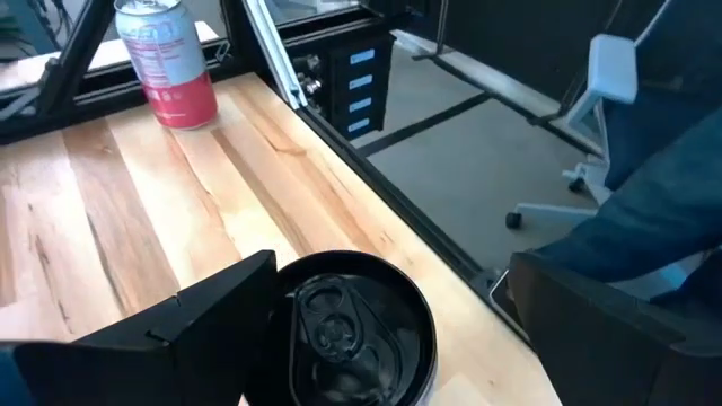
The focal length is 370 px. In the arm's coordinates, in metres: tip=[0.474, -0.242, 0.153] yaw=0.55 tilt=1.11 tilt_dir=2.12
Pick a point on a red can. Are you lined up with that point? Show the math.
Red can: pixel (153, 21)
Spot straight below the gripper: (395, 283)
Offset right in the image: about -0.193 m
Offset up in the image: about 0.270 m
Image right, in the arm's axes = (cos(yaw), sin(yaw)) = (cos(0.55), sin(0.55)) = (0.853, 0.523)
Image up, in the arm's axes = (-sin(yaw), cos(yaw)) = (-0.523, 0.853)
Move = offset right * image right + offset up * image up = -0.193 * (0.853, 0.523) + 0.270 * (-0.523, 0.853) = (-0.306, 0.129) m
Goal = tip + move = (0.474, -0.242) + (-0.306, 0.129) = (0.168, -0.113) m
Length of the move = sqrt((-0.306)^2 + 0.129^2) = 0.332 m
Lined up (within 0.02 m)? 0.332 >= 0.02, so no
